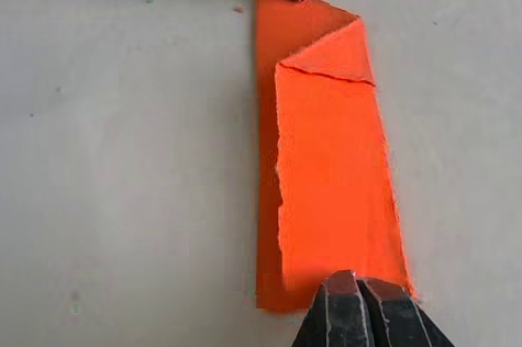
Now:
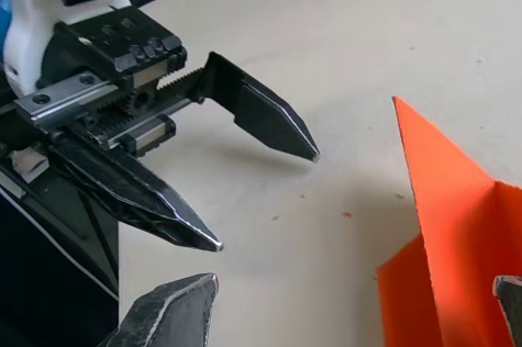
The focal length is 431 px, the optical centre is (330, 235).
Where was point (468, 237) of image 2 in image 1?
moved
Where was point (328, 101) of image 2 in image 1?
out of view
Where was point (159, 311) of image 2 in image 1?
on the gripper
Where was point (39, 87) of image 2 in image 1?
out of view
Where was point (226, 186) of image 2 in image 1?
out of view
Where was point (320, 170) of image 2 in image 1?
out of view
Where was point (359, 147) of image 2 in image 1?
out of view
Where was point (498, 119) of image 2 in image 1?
out of view
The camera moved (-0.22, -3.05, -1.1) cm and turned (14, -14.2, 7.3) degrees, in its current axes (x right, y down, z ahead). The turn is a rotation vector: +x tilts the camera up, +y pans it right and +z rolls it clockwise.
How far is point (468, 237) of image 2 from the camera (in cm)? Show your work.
In image 1: it moved, so can't triangulate
Depth by eye ≈ 13.4 cm
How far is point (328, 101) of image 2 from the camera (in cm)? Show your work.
In image 1: out of view, so can't triangulate
Depth by eye ≈ 25.1 cm
